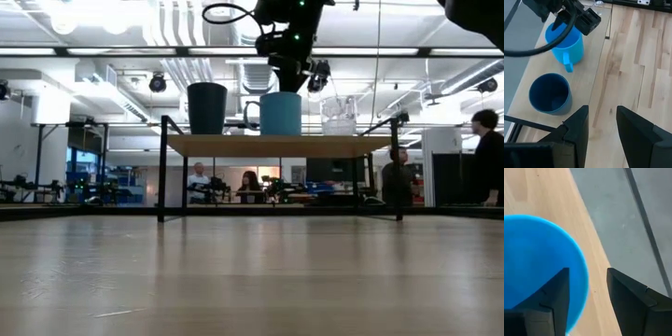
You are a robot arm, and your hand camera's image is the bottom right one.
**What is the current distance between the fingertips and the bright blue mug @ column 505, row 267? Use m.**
0.09

